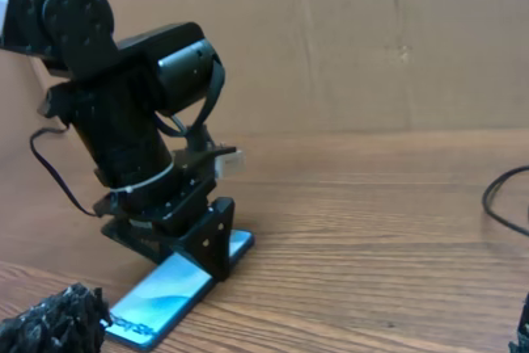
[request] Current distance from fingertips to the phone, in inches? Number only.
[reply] 13.4
